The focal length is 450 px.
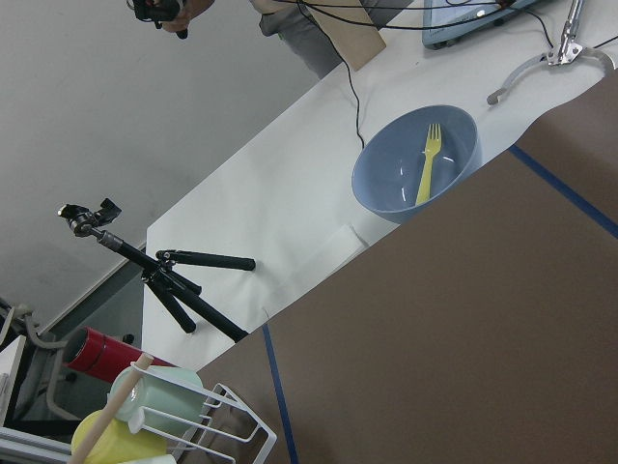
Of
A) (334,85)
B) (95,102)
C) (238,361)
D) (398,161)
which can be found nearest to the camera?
(238,361)

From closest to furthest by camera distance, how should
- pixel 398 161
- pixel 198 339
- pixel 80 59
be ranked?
pixel 398 161 < pixel 198 339 < pixel 80 59

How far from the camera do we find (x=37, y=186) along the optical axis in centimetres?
235.6

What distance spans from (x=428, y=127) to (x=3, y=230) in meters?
2.560

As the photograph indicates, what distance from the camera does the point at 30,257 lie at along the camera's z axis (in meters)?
2.595

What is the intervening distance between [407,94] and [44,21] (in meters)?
1.811

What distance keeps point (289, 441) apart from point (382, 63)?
0.824 m

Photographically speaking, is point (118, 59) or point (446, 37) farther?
point (118, 59)

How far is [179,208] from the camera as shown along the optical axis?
124.4 cm

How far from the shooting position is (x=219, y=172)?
47.82 inches

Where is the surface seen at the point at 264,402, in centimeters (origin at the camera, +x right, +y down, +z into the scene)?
(-5.7, 20.9, 56.0)

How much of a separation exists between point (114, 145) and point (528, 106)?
215.1 centimetres

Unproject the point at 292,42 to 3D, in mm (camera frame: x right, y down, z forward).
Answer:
(-52, -580, 1354)

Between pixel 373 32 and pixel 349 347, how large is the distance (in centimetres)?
77.1

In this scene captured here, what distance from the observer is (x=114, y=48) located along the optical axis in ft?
6.805

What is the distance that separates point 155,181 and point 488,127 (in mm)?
2148

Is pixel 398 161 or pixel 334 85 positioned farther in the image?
pixel 334 85

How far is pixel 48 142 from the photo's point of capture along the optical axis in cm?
223.9

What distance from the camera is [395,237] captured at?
57.4 cm

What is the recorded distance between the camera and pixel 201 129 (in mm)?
2422

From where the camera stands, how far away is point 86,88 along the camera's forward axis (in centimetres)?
213.9

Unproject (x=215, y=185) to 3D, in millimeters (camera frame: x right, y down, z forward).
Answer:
(-247, -131, 1187)

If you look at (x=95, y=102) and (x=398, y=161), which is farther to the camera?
(x=95, y=102)
